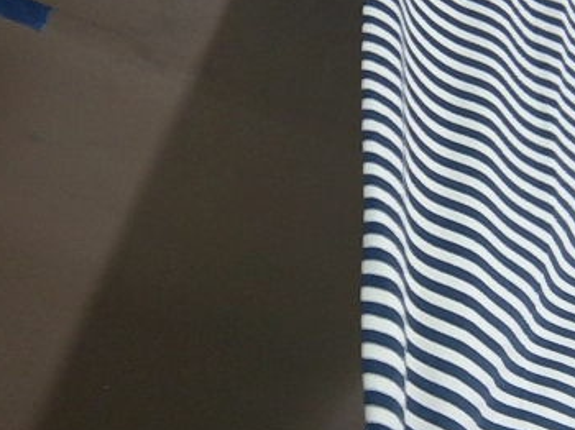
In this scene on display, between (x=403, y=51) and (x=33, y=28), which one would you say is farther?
(x=33, y=28)

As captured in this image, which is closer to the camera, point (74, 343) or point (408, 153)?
point (408, 153)

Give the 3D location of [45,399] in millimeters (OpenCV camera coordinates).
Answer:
(-95, 72, 307)

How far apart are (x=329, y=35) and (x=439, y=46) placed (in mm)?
55

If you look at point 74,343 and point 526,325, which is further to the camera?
point 74,343

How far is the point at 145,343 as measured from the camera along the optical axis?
306 mm

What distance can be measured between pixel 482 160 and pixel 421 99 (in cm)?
2.8

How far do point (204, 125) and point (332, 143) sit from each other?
0.051 meters

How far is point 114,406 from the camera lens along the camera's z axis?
12.12 inches

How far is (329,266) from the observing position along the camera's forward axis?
1.001 feet

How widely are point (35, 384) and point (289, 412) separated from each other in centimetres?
10.0

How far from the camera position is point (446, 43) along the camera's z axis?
0.257m

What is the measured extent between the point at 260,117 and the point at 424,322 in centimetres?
11.7

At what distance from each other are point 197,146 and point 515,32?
0.414 feet

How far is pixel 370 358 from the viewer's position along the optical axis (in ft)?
0.598

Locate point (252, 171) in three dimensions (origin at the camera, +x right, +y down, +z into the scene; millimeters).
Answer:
(-14, -17, 302)

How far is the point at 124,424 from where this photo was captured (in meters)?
0.309

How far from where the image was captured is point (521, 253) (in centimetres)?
24.1

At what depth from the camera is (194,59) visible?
29.6cm

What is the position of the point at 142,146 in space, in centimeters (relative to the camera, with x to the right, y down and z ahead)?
(-5.6, -2.7, 29.9)

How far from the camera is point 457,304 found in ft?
0.738
